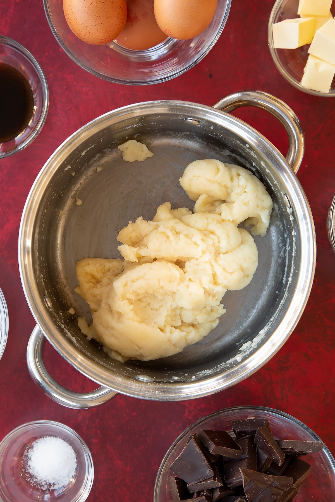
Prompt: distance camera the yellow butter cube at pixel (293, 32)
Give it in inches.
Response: roughly 16.0 in

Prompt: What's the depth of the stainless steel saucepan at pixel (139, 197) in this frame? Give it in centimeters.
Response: roughly 43.8 cm

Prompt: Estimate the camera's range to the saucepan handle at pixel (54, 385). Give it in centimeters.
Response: roughly 39.5 cm

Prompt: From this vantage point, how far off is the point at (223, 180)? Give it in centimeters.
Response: roughly 40.9 cm

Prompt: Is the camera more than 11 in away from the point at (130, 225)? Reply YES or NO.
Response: YES

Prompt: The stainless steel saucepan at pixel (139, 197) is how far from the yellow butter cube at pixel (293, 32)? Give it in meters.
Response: roughly 0.168 m

